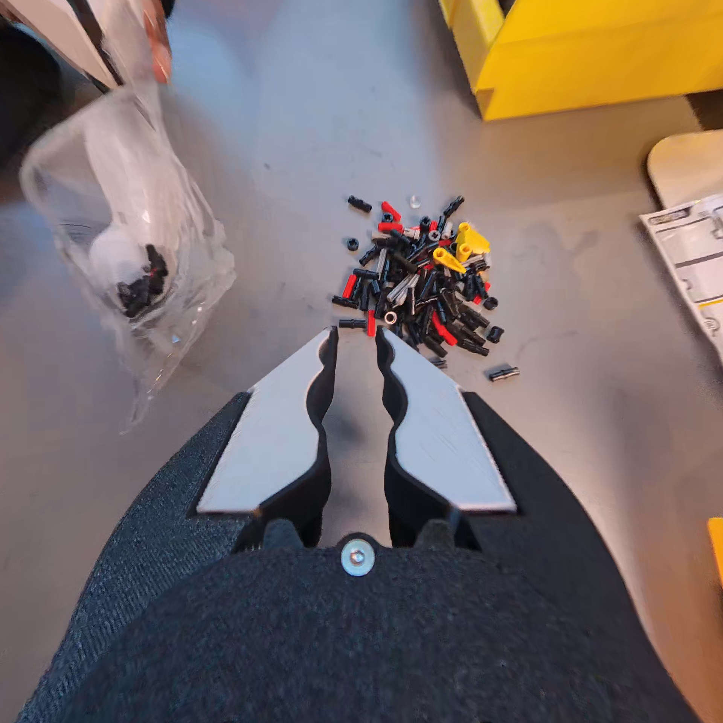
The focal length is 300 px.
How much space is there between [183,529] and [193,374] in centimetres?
13.7

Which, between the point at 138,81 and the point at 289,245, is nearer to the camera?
the point at 138,81

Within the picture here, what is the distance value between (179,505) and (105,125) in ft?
0.423

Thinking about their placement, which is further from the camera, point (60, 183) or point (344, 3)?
point (344, 3)

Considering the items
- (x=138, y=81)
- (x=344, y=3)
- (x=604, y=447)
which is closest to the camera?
(x=138, y=81)

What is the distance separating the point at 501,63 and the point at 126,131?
205 mm

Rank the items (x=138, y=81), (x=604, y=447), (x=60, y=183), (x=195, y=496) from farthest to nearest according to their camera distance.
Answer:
(x=604, y=447)
(x=138, y=81)
(x=60, y=183)
(x=195, y=496)

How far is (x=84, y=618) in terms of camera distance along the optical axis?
0.156 ft

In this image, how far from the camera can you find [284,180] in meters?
0.210

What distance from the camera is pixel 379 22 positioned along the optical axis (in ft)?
0.810

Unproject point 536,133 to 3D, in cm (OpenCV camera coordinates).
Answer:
(12.7, -16.6, 22.0)

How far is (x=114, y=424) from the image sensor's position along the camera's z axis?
0.558ft

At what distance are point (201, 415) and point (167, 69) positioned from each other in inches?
7.10

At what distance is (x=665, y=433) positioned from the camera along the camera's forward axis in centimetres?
17.0

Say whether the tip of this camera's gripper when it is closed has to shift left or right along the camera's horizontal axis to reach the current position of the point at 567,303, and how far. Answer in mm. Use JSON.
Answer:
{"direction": "right", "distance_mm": 128}

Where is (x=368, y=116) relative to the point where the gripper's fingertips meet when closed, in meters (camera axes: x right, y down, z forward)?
(0.005, -0.166, 0.071)

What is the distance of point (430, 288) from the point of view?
0.579 feet

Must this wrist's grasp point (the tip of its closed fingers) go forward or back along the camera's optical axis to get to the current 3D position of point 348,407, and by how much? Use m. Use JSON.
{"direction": "forward", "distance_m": 0.021}

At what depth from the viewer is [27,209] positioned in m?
0.204

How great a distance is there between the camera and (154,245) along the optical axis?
0.124 metres

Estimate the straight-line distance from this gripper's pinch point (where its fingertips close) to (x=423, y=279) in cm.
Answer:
5.7

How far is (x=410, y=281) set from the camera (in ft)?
0.592

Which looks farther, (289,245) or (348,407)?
(289,245)

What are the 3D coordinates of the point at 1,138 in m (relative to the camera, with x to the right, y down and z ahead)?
(-0.234, -0.145, 0.198)

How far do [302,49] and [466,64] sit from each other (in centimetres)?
13.4

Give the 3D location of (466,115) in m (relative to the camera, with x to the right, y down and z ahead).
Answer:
(0.077, -0.182, 0.224)

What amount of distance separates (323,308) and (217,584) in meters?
0.155
